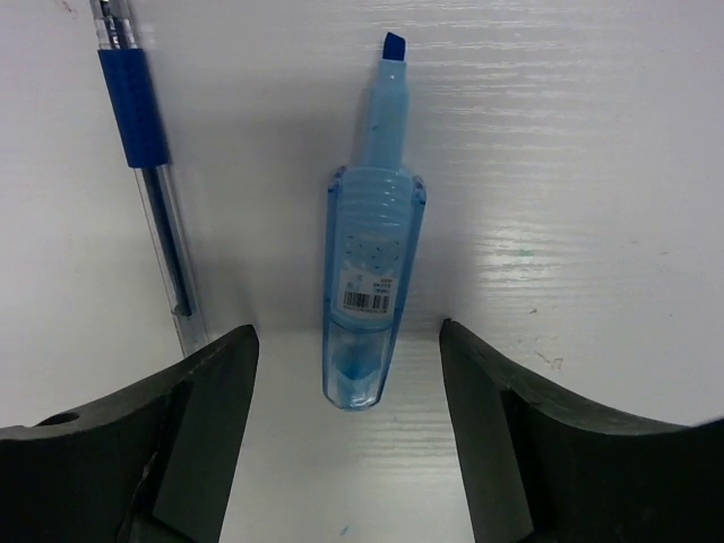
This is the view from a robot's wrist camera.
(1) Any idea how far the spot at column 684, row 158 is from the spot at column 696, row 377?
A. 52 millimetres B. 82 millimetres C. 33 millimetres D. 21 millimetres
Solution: B.
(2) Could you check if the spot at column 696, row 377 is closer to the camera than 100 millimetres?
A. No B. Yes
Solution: A.
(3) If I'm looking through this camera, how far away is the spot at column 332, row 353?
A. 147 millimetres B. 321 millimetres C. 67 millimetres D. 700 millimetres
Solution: A.
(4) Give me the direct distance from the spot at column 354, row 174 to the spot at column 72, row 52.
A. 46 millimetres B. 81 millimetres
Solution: B.
